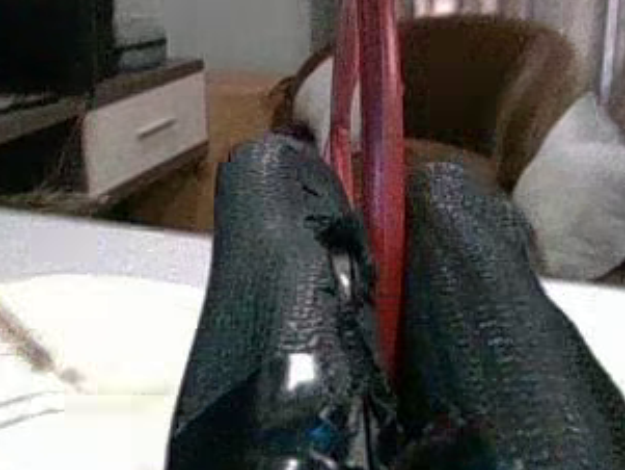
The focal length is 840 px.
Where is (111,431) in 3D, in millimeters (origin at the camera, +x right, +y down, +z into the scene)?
(-71, 68, 305)

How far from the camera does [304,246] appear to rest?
0.073m

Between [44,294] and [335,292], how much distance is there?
29.3 cm

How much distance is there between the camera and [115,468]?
298 millimetres

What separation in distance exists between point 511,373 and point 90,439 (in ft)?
0.848

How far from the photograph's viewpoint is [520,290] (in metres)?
0.073

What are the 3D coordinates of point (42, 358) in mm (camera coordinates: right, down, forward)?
(-98, 44, 311)

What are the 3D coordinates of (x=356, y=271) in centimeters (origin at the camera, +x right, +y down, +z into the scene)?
(0.4, 0.3, 7.3)

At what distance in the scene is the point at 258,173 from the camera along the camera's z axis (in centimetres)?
8.4

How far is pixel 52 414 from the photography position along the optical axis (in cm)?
29.8

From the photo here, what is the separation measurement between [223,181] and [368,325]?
0.026 metres

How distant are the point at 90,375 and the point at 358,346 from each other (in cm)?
26.6

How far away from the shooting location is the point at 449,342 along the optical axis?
6.9 centimetres

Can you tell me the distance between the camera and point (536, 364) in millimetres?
65

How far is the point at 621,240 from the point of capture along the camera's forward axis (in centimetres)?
121.0

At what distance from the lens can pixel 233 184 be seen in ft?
0.279
